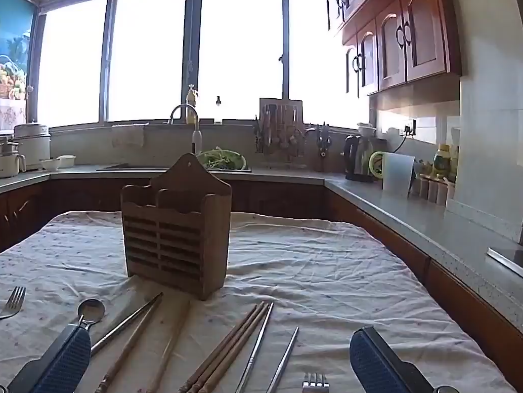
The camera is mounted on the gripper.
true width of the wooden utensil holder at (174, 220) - 15.7cm
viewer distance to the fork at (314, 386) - 23.5cm
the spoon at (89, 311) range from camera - 34.9cm
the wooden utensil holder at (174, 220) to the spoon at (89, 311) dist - 15.7cm
